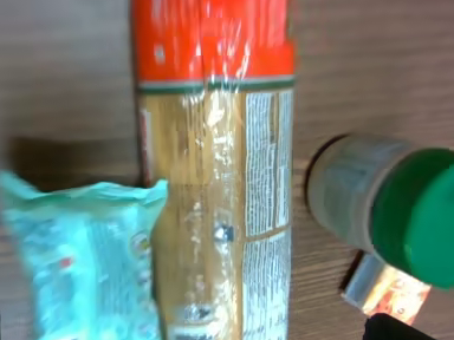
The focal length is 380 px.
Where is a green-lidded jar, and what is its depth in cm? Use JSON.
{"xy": [416, 203], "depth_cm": 17.0}
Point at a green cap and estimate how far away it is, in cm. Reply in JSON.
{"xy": [446, 202], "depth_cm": 17.1}
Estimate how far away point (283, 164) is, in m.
0.203
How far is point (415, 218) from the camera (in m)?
0.170
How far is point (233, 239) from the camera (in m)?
0.203
